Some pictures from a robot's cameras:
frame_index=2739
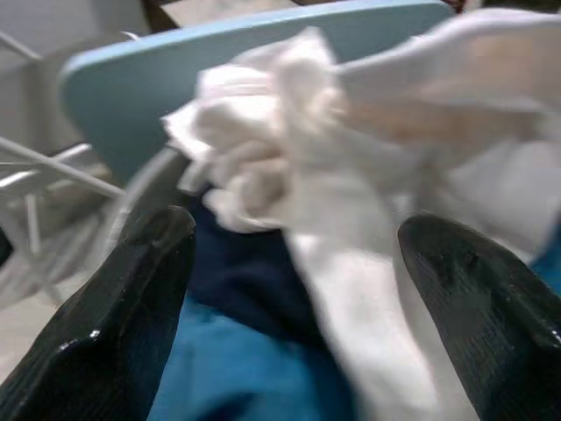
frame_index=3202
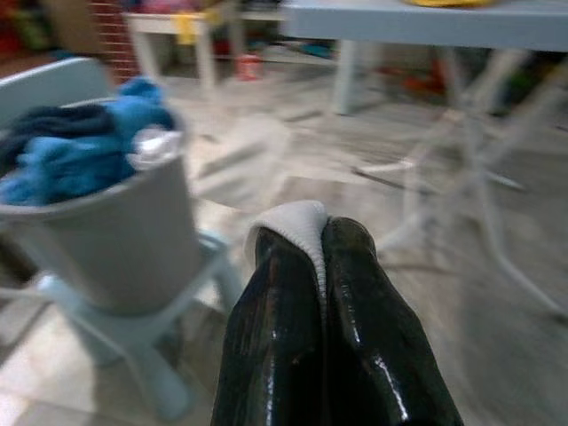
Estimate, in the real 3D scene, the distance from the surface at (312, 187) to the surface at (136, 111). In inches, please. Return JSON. {"estimate_in": 34.9}
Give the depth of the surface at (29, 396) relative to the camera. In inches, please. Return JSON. {"estimate_in": 32.2}
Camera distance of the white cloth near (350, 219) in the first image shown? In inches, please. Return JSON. {"estimate_in": 5.0}
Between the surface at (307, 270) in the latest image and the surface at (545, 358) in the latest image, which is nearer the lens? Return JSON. {"estimate": "surface at (307, 270) in the latest image"}
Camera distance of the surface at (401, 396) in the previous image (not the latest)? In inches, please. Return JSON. {"estimate_in": 3.7}
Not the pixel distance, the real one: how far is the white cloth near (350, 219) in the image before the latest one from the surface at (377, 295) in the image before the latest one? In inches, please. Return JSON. {"estimate_in": 1.1}
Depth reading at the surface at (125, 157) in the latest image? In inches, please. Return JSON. {"estimate_in": 18.0}
